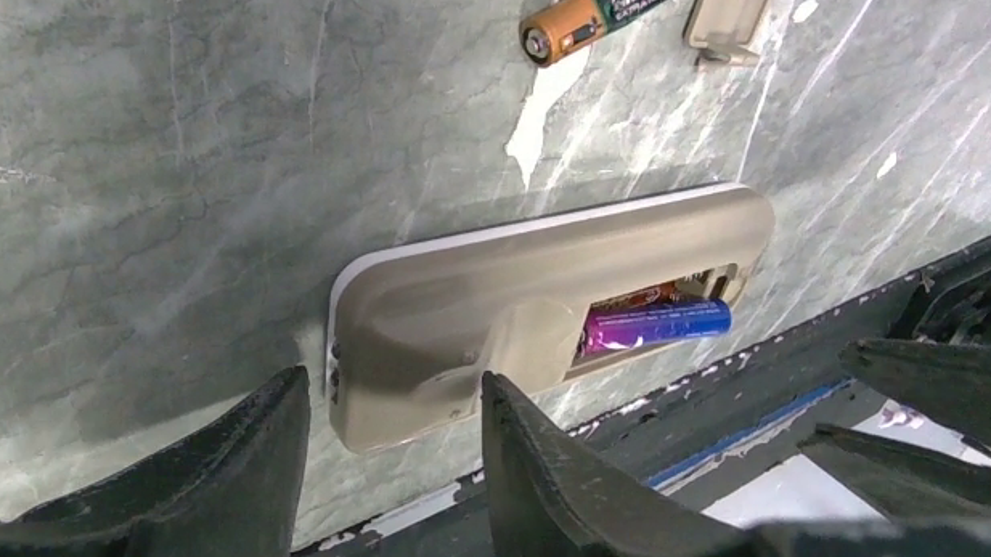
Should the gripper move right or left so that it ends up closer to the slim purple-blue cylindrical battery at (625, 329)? right
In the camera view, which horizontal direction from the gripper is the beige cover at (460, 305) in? right
